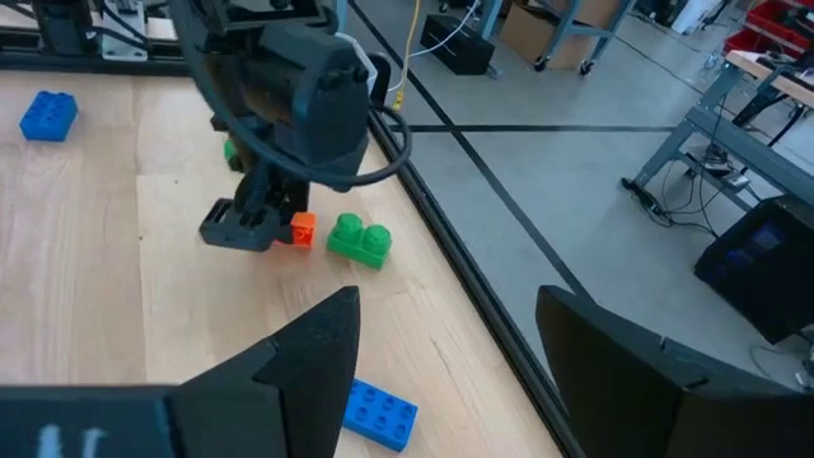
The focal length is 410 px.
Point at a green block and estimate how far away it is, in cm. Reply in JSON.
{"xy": [363, 243], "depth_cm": 42.8}
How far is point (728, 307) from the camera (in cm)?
193.3
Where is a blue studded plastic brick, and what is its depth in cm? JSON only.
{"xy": [48, 116], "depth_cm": 43.3}
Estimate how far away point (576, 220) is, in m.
2.083
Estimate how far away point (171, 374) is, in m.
0.311
